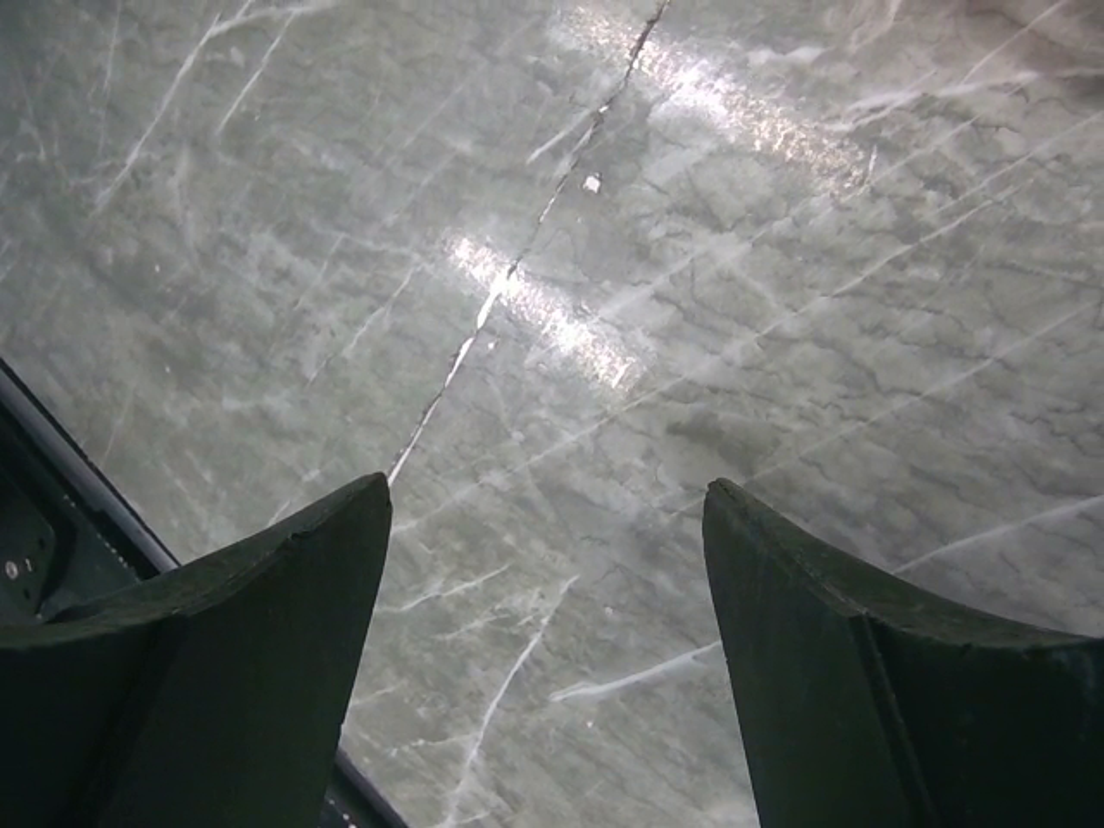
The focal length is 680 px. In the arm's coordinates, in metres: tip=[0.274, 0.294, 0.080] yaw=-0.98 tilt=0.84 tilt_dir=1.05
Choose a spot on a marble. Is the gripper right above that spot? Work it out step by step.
Marble: pixel (549, 263)
Spot straight below the gripper: (647, 442)
Error right in the picture ≈ -0.032 m
Error up in the picture ≈ 0.055 m
Picture right, in the arm's axes = (cos(yaw), sin(yaw)) = (cos(-0.98), sin(-0.98)) = (0.557, -0.830)
Picture up, in the arm's axes = (-sin(yaw), cos(yaw)) = (0.830, 0.557)
Move = error right * picture right + error up * picture up = -0.032 * (0.557, -0.830) + 0.055 * (0.830, 0.557) = (0.028, 0.057) m
New position = tip + move = (0.274, 0.294) + (0.028, 0.057) = (0.302, 0.351) m
Length of the move = sqrt(0.028^2 + 0.057^2) = 0.064 m
Lined up (within 0.02 m)? 0.064 >= 0.02, so no
